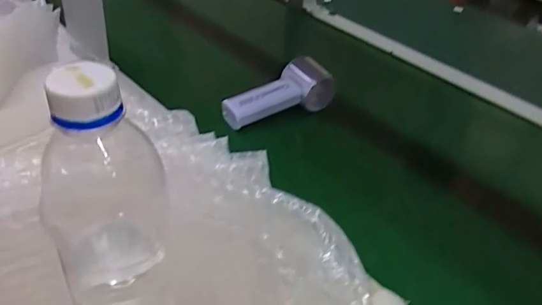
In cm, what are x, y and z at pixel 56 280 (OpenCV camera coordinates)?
(-14.1, 8.4, 30.6)

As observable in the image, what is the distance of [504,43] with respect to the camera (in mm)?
1187

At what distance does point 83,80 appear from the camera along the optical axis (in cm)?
19.5

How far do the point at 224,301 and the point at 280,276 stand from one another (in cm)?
7.1

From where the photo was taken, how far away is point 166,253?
31.7cm

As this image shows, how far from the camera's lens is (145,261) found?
0.316m

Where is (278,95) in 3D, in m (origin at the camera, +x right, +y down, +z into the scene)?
(0.010, -0.074, 0.606)

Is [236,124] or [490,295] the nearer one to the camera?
[490,295]

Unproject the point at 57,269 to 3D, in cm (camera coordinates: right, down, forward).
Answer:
(-13.8, 7.6, 30.2)

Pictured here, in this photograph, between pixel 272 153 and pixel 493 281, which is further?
pixel 272 153

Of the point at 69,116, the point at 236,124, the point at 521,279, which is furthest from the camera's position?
the point at 236,124

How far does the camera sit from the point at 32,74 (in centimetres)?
49.0

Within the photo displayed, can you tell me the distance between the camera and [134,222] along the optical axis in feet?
0.993

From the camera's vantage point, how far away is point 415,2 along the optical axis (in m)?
1.084

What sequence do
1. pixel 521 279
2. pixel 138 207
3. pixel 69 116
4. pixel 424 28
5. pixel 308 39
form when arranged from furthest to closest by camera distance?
1. pixel 424 28
2. pixel 308 39
3. pixel 521 279
4. pixel 138 207
5. pixel 69 116

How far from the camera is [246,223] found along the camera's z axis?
12.67 inches

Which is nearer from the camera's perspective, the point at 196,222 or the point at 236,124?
the point at 196,222

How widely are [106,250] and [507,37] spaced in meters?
1.178

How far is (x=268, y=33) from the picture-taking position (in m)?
0.959

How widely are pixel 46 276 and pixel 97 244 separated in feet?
0.129

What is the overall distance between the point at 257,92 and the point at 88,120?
419 mm

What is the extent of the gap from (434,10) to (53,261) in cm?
105.2

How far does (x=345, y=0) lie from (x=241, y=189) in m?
0.785
